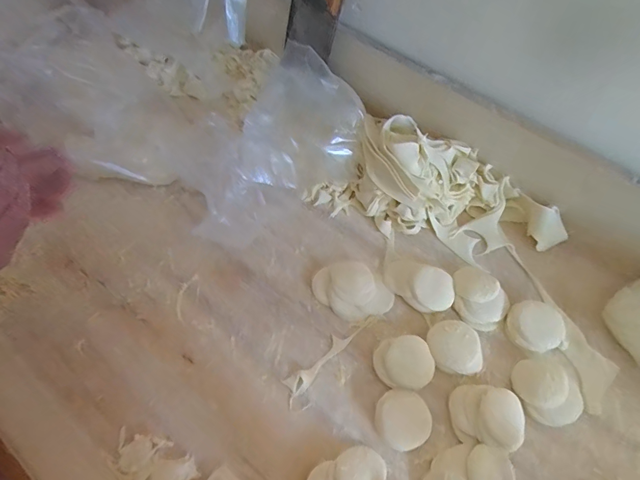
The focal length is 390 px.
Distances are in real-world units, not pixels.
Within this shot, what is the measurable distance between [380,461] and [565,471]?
0.690 ft

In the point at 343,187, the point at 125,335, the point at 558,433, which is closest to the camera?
the point at 558,433

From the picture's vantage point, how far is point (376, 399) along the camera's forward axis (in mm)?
474

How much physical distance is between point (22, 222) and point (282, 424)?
0.347 metres

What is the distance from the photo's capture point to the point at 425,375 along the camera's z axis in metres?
0.470

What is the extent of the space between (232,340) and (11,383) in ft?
0.862

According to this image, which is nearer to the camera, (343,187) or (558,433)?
(558,433)

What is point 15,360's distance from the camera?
473 mm

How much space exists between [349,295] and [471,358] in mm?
169

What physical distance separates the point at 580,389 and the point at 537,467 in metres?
0.106

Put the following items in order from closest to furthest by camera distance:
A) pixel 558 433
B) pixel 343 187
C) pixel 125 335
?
pixel 558 433
pixel 125 335
pixel 343 187

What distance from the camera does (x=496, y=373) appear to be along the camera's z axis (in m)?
0.489

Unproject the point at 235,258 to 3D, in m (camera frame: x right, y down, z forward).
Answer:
(-0.122, 0.026, 0.554)

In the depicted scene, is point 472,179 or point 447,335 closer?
point 447,335

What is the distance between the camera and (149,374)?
49.8 cm

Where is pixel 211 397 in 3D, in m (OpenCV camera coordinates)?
(-0.135, 0.196, 0.482)

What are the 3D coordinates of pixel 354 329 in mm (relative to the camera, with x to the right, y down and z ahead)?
(46, 119, 512)

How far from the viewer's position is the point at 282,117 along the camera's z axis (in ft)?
1.768

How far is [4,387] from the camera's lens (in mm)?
458

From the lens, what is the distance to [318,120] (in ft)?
1.827

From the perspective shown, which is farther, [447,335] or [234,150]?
[234,150]

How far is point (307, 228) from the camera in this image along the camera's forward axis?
0.575m

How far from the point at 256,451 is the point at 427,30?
0.634 meters
